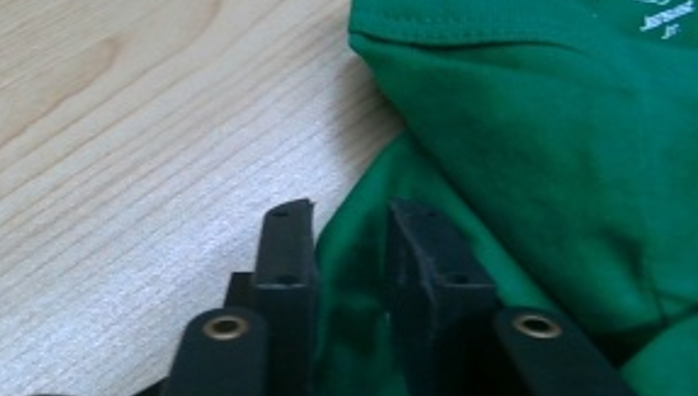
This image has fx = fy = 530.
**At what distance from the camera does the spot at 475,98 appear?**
11.9 centimetres

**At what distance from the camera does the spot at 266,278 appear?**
7.3 centimetres

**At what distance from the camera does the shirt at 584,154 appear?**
11.7 centimetres

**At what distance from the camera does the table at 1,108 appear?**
12.1 centimetres

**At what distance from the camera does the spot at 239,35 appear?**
14.0 centimetres

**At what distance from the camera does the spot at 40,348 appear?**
9.8 centimetres

